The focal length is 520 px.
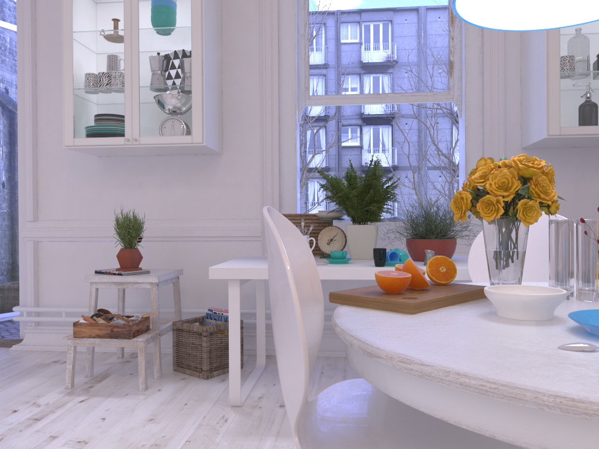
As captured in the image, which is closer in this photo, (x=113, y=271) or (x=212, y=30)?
(x=113, y=271)

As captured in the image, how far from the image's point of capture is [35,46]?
335 cm

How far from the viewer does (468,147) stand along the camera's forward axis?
312 centimetres

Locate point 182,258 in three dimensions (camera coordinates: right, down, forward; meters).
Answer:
(-0.74, 0.21, 3.27)

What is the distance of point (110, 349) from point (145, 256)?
2.03 ft

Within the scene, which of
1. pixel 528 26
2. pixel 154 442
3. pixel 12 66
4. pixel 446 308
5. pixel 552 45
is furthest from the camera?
pixel 12 66

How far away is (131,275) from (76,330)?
0.39 meters

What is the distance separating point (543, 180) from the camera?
1.16 m

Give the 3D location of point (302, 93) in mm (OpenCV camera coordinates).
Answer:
(21, -840, 3317)

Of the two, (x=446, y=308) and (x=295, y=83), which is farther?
(x=295, y=83)

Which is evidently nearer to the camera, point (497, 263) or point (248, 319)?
point (497, 263)

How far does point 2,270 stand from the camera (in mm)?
4183

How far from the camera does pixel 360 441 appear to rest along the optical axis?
92 centimetres

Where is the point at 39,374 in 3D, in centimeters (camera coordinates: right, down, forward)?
(-139, 80, 278)

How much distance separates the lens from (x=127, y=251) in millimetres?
2773

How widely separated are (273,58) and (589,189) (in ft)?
6.67

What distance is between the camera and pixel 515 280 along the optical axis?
123 cm

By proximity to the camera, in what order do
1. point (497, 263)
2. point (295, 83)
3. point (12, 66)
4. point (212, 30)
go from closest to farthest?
1. point (497, 263)
2. point (212, 30)
3. point (295, 83)
4. point (12, 66)

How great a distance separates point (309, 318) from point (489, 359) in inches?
18.8

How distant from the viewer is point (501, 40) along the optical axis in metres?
3.05

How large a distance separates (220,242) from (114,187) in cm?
77

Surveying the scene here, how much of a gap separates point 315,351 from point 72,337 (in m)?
1.86

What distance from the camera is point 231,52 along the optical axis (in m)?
3.23
